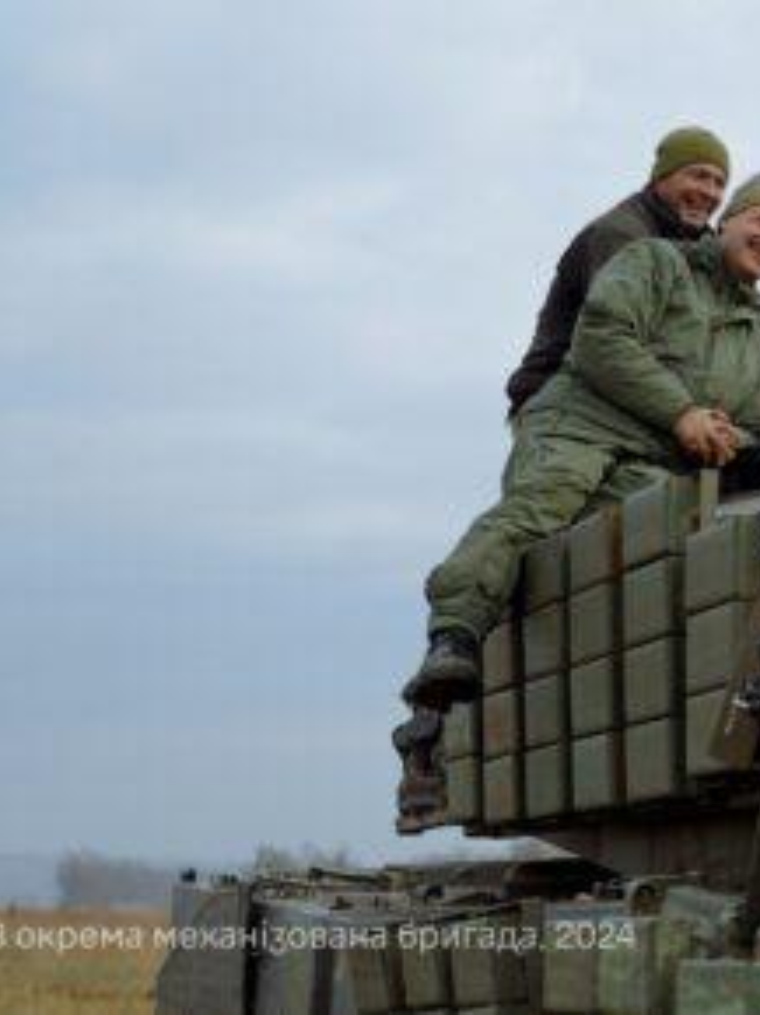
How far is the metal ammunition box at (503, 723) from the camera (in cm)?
982.0
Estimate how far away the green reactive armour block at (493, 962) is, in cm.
812.5
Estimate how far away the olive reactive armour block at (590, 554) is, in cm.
886.7
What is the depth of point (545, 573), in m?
9.379
